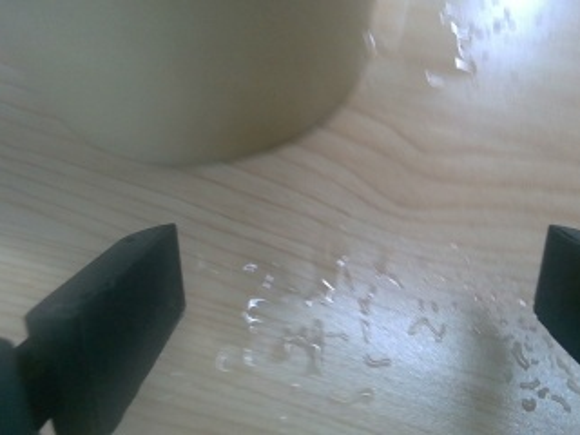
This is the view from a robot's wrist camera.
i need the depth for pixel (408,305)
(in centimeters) Its depth is about 11.3 centimeters.
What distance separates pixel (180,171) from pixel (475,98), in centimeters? 11.5 centimeters or so.
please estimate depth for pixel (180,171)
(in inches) The depth is 5.4 inches.
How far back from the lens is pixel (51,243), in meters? Its depth is about 0.127 meters.
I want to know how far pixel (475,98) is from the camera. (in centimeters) About 14.9 centimeters.
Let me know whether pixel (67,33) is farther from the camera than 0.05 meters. yes
